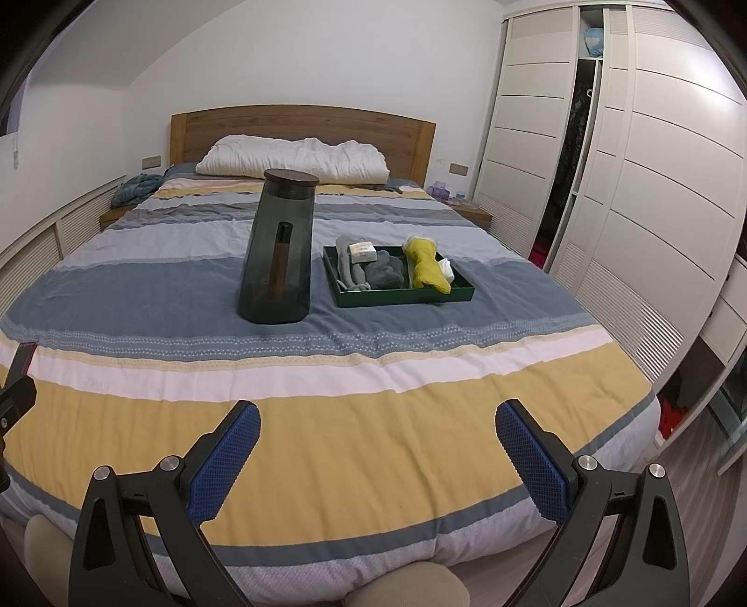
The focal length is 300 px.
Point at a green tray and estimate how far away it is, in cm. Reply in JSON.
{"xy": [462, 292], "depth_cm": 59.0}
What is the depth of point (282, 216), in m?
0.389
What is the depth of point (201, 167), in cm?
114.3
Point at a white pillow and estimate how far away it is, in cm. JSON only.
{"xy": [351, 163], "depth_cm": 133.0}
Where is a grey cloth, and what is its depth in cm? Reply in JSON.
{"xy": [385, 272], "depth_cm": 57.3}
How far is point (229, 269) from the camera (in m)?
0.556
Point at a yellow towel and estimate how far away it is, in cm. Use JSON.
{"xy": [421, 249], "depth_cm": 62.9}
